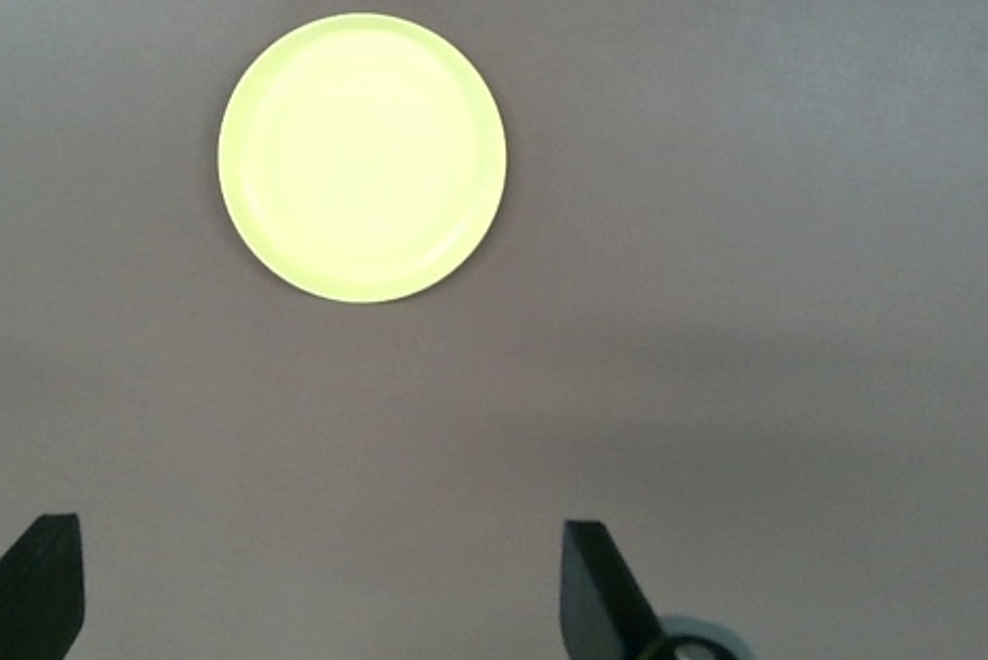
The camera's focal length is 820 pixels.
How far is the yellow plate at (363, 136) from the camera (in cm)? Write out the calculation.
Physical size ~ 18.6 cm
Edge pixels: (362, 13), (362, 300)
Size in pixels = 300 - 13 = 287 px
Depth = focal length * physical size / size in pixels = 820 * 18.6 / 287 = 53.1 cm
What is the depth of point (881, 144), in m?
0.539
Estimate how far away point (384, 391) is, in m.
0.566
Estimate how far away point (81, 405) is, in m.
0.569
